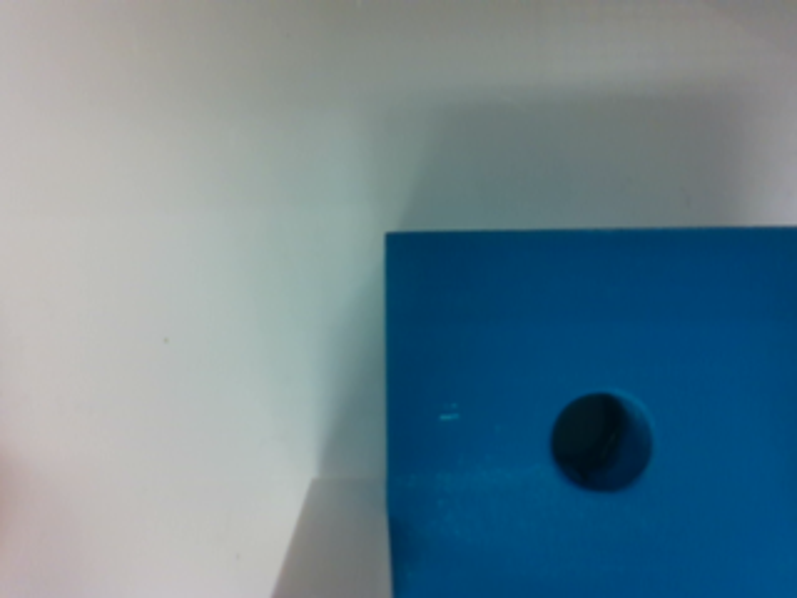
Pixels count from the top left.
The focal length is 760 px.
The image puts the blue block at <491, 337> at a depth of 0.12 m.
